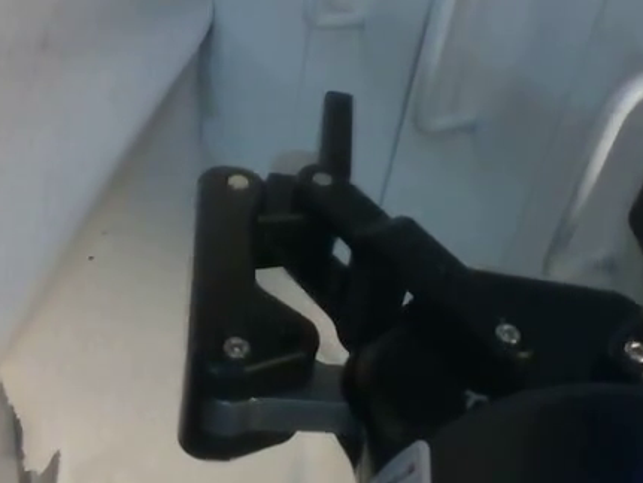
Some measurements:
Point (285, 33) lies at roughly 42.9 centimetres from the camera.
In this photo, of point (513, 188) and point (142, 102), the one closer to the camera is point (513, 188).
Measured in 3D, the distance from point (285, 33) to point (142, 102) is 10.2 centimetres.
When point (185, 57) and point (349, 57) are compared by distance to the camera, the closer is point (349, 57).
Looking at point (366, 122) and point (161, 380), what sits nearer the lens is point (366, 122).
